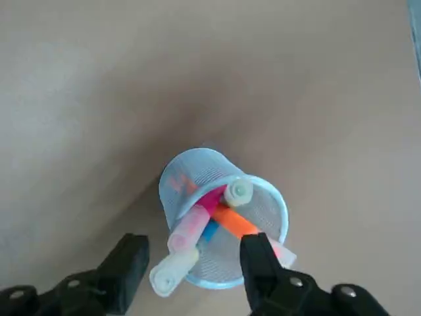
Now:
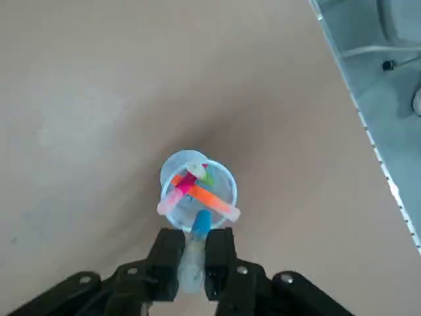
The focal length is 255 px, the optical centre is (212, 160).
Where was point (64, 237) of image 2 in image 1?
[10, 278]
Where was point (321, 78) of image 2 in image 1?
[386, 49]
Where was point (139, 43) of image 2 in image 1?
out of view
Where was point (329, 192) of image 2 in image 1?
[374, 202]
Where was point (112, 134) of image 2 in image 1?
[83, 122]
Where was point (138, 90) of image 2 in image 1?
[126, 51]
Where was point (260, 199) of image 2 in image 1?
[292, 213]
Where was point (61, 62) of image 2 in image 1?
out of view
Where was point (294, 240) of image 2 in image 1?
[326, 261]
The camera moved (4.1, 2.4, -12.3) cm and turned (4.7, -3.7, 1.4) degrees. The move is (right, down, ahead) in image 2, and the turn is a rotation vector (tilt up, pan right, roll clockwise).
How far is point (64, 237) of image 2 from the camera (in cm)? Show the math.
Match in image 1: (10, 278)
Lens distortion: small
Corrected for the turn = (10, 278) rotated by (-4.7, 3.7, -1.4) degrees = (31, 303)
Disparity in y = 303 - 237 = 66 px
Pixels from centre = 303 - 160 = 143 px
Depth = (focal length * move down - pixels from centre * move ahead) / disparity = (255 * 2.4 - 143 * (-12.3)) / 66 = (612 - (-1758.9)) / 66 = 2370.9 / 66 = 35.9 cm
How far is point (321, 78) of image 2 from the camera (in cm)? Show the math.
Match in image 1: (386, 49)
Lens distortion: small
Corrected for the turn = (386, 49) rotated by (-4.7, 3.7, -1.4) degrees = (402, 64)
Disparity in x = 402 - 321 = 81 px
Pixels from centre = 402 - 212 = 190 px
Depth = (focal length * move right - pixels from centre * move ahead) / disparity = (255 * 4.1 - 190 * (-12.3)) / 81 = (1045.5 - (-2337)) / 81 = 3382.5 / 81 = 41.8 cm
